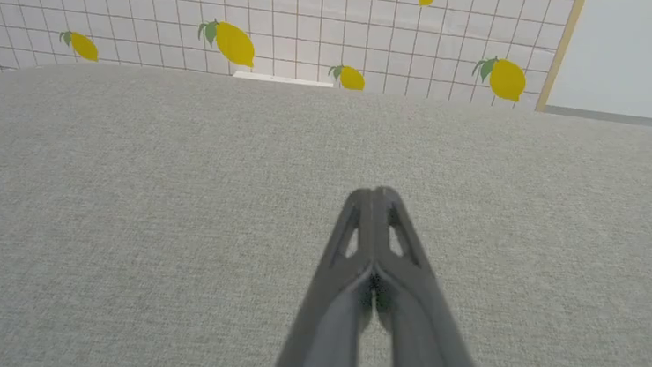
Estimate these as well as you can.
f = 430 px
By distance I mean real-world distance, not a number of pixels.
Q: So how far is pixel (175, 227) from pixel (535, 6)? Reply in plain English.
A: 854 millimeters
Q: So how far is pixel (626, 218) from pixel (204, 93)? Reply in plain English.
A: 356 millimeters
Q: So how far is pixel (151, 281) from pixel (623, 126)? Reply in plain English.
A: 462 millimeters
